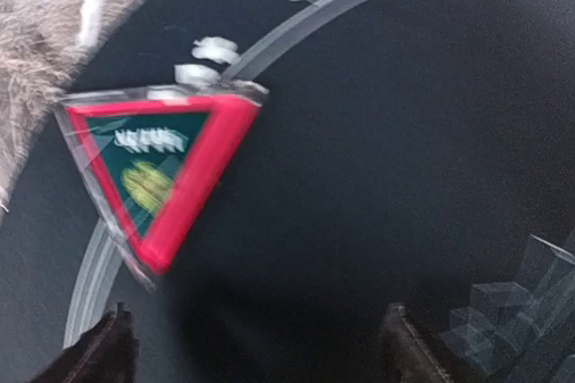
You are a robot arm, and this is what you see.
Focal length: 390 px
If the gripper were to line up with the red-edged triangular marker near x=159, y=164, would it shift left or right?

Going by the photo, left.

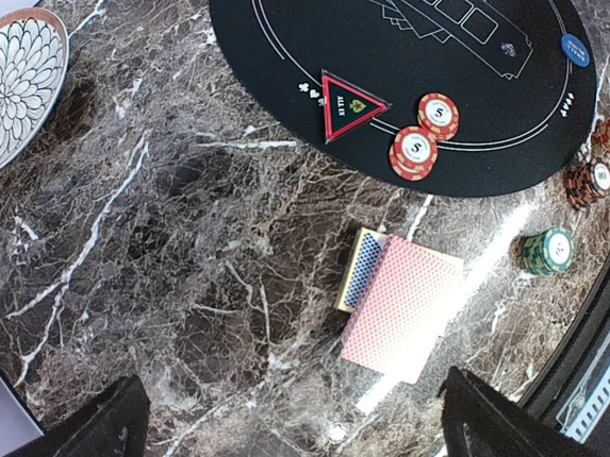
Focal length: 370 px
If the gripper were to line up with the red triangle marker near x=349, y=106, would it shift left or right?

Going by the photo, right.

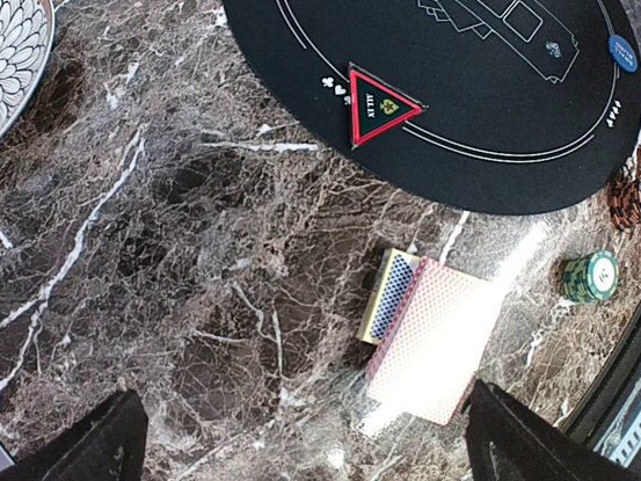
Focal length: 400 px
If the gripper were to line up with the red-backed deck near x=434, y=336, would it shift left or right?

Going by the photo, right.

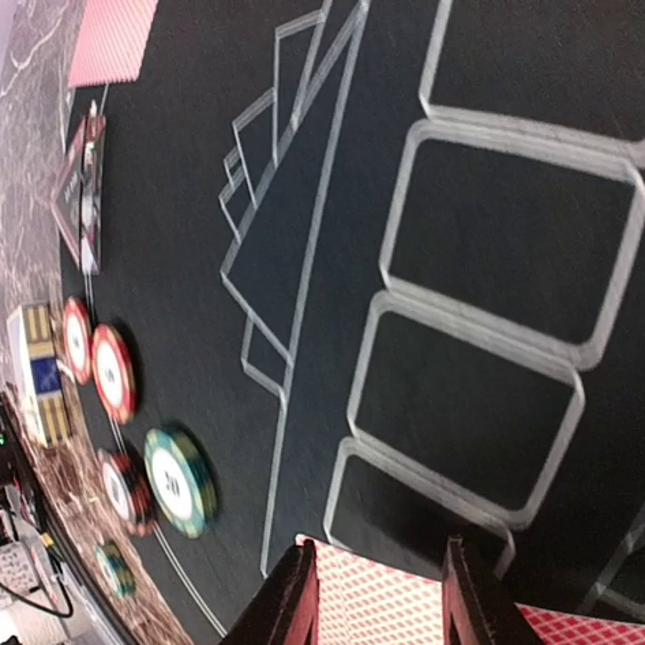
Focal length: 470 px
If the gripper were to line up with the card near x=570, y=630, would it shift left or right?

Going by the photo, right.

